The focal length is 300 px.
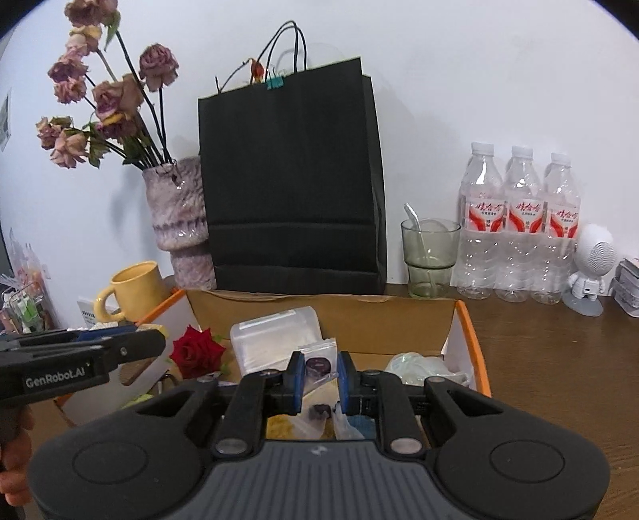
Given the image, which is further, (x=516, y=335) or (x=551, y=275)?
(x=551, y=275)

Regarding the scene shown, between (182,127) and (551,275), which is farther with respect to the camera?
(182,127)

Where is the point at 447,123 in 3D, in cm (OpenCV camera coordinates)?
(18.4, -23.8, 35.5)

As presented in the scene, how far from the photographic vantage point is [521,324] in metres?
0.330

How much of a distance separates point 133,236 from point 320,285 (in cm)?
57.6

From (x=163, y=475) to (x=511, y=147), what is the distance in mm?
490

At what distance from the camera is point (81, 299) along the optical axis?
0.945 metres

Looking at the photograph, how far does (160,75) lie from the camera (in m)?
0.283

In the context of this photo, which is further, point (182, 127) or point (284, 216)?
point (182, 127)

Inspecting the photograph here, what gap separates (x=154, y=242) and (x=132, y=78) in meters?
0.438

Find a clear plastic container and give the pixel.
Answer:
(276, 336)

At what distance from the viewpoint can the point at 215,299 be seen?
34.9 cm

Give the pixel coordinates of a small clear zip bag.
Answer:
(320, 362)

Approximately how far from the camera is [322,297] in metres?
0.306

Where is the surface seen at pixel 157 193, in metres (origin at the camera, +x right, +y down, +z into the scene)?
(-0.266, -0.154, 0.414)

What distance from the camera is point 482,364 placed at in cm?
18.3

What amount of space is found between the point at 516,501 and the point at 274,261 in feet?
1.315

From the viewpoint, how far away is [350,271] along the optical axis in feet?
1.246

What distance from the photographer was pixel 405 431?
0.201ft
